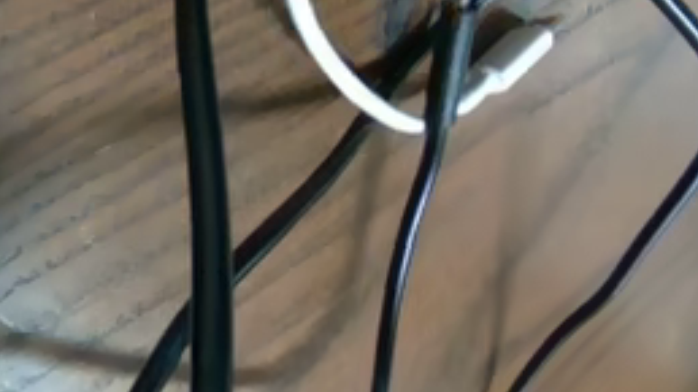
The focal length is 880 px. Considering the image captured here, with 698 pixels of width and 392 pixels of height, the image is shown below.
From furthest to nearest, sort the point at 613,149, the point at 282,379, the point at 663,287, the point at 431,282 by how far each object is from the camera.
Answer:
the point at 663,287 → the point at 613,149 → the point at 431,282 → the point at 282,379

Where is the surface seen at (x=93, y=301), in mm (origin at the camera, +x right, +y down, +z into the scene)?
(-38, 16, 127)

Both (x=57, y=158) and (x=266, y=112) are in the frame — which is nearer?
(x=57, y=158)

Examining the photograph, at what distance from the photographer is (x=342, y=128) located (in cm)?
15.7

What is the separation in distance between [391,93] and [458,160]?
0.101ft

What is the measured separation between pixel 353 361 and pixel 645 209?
4.65 inches

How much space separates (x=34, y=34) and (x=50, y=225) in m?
0.027

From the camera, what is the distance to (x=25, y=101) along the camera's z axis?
0.109 m

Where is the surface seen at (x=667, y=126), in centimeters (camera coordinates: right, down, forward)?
(8.3, -1.9, 25.5)

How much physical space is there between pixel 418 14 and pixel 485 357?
9.5 centimetres

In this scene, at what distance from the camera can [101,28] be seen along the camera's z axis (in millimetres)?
114

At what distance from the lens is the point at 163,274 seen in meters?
0.136

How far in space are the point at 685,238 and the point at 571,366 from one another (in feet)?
0.201

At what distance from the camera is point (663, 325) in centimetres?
30.3

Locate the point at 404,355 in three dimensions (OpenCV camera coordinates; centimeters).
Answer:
(1.1, 3.5, 19.5)

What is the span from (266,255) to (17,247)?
49 mm

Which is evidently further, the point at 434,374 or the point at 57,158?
the point at 434,374

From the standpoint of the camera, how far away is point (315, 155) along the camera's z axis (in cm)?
15.4

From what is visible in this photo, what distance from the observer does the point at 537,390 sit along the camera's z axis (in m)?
0.250

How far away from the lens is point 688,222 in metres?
0.289

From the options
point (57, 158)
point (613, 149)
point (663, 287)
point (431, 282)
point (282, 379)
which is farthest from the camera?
point (663, 287)

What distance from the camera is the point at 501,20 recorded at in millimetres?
183

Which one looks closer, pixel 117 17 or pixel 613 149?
pixel 117 17
